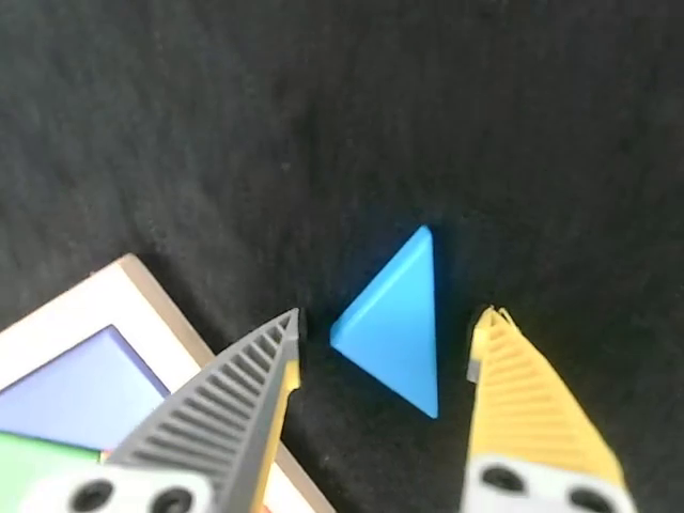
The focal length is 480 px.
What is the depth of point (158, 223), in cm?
10.9
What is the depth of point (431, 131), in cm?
10.2
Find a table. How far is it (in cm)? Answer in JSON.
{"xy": [321, 107], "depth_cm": 10.0}
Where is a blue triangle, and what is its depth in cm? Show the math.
Position in the image: (401, 327)
Opposite edges: (333, 324), (435, 321)
Size in the image = √((435 - 333)² + (324 - 321)²) = 102 px
True size ≈ 2.4 cm
Distance = focal length × true size / size in the image = 480 × 2.4 / 102 = 11.3 cm
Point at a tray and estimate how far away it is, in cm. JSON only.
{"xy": [145, 288], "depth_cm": 11.0}
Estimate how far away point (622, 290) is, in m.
0.114
